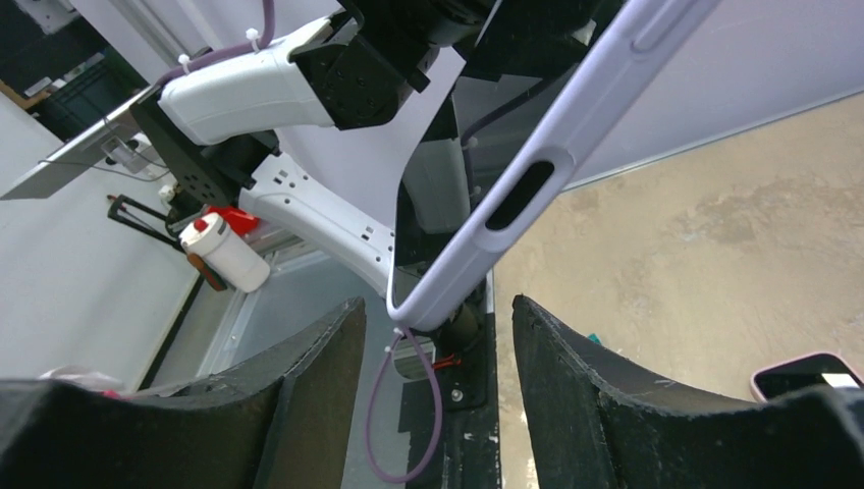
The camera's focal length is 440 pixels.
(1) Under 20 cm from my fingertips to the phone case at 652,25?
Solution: yes
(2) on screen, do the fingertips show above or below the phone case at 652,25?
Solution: below
